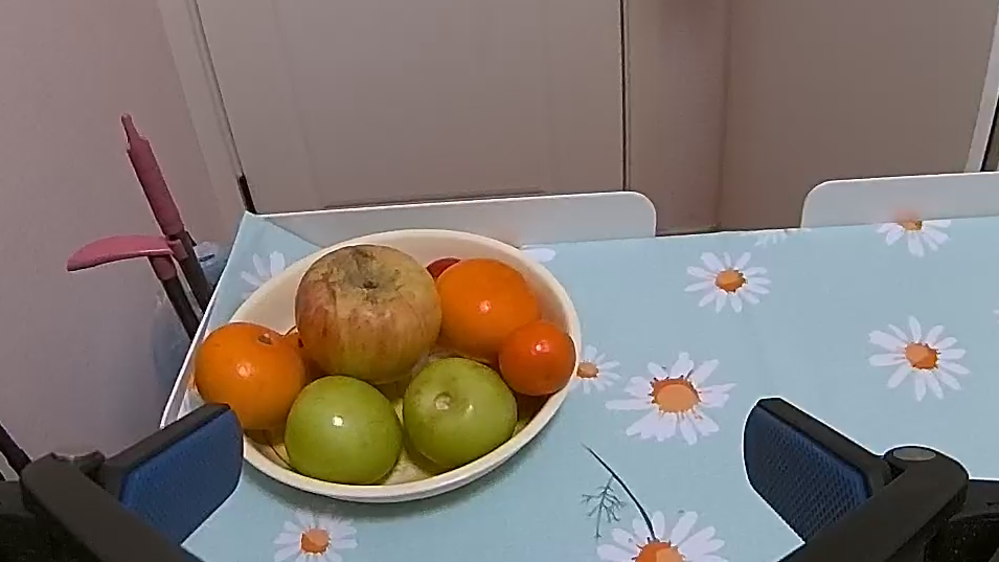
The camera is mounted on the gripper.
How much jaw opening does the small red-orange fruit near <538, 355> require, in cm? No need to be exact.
about 4 cm
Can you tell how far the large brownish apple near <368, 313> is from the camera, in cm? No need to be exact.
about 36 cm
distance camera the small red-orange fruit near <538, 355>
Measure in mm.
about 362 mm
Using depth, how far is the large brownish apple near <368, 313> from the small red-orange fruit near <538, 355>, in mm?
about 81 mm
